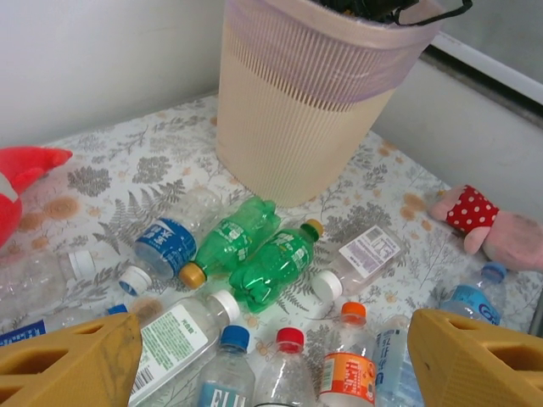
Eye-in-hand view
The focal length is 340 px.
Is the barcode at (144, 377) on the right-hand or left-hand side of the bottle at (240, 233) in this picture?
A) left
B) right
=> A)
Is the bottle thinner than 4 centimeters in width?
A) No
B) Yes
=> A)
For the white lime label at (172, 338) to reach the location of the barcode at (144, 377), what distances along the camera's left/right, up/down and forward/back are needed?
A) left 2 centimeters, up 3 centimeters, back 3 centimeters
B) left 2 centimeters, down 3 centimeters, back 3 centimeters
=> B)
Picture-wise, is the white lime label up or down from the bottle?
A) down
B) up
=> A)
